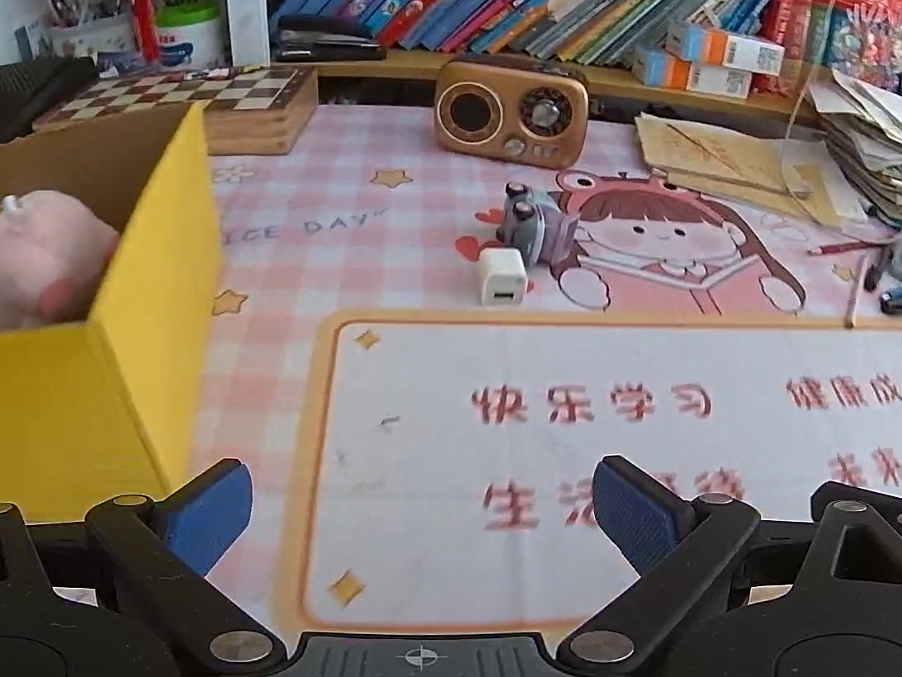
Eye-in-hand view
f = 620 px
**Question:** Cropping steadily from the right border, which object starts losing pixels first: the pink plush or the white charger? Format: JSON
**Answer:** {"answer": "the white charger"}

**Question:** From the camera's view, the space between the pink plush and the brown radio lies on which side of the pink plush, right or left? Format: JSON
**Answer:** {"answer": "right"}

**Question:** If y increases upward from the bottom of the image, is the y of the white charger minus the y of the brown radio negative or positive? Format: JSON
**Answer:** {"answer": "negative"}

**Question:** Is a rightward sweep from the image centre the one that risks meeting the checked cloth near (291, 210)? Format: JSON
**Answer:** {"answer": "no"}

